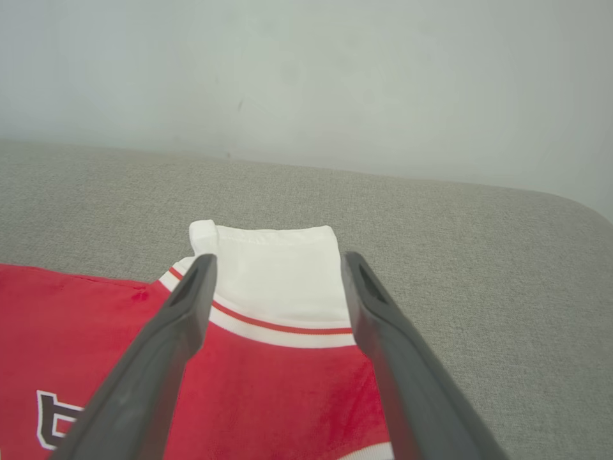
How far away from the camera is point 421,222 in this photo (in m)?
0.309

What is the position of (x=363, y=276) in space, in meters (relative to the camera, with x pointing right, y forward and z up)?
(0.018, 0.097, -0.015)

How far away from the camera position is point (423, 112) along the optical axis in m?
0.473

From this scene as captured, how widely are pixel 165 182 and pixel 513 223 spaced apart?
36.7 cm

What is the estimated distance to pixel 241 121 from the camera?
51.2 cm

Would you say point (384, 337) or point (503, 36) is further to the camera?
point (503, 36)

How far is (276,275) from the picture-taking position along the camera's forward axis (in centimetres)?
23.7

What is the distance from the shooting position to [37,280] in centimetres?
21.6

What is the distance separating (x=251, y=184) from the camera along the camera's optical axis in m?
0.338

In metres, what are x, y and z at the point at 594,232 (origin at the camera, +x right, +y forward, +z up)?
(0.312, 0.339, -0.002)

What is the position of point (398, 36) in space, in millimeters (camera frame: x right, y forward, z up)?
(116, 413, 246)

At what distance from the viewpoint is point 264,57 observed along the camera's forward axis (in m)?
0.446

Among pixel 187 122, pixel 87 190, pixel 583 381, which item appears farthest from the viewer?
pixel 187 122

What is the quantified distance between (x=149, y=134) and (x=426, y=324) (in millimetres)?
538

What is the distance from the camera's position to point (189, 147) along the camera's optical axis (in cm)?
55.3

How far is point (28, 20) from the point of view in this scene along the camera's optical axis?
17.20 inches

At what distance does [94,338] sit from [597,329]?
0.369m

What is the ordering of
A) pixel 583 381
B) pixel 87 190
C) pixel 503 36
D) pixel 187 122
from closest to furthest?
pixel 583 381 → pixel 87 190 → pixel 503 36 → pixel 187 122

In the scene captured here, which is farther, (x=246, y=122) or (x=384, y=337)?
(x=246, y=122)

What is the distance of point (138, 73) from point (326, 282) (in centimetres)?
45.9

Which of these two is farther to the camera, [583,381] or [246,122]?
[246,122]

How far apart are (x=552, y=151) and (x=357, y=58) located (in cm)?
32.7

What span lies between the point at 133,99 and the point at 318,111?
302 millimetres
